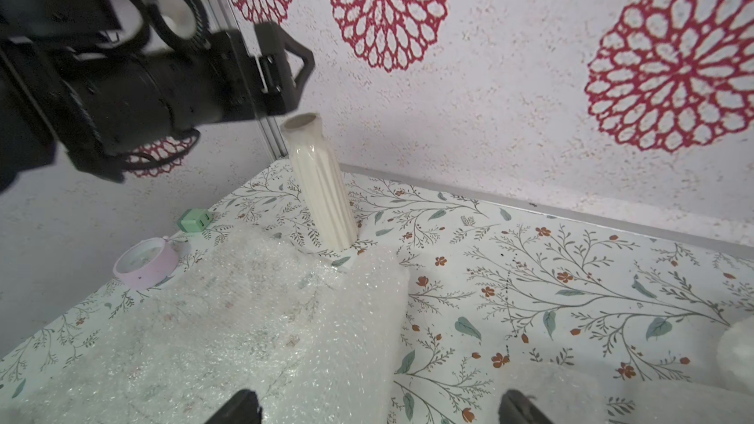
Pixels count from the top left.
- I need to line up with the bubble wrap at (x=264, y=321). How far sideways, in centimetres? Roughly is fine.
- Left: 15 cm.
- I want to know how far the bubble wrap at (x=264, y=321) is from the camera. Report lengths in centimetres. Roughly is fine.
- Approximately 39 cm.
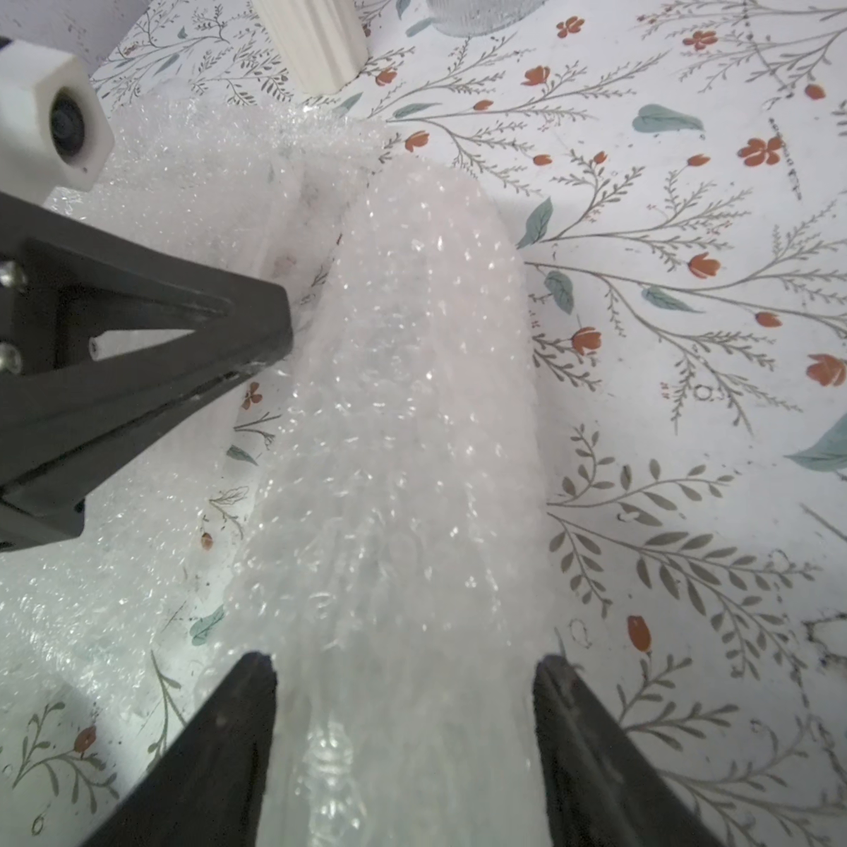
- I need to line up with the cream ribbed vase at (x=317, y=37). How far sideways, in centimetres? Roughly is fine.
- Left: 6 cm.
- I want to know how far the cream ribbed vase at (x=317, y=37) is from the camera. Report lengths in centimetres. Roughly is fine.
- Approximately 30 cm.
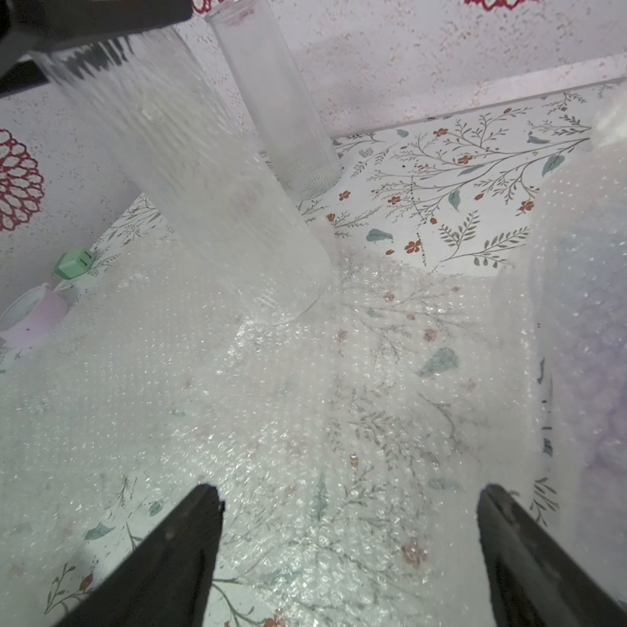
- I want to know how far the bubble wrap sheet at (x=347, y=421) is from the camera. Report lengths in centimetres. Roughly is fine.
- Approximately 26 cm.
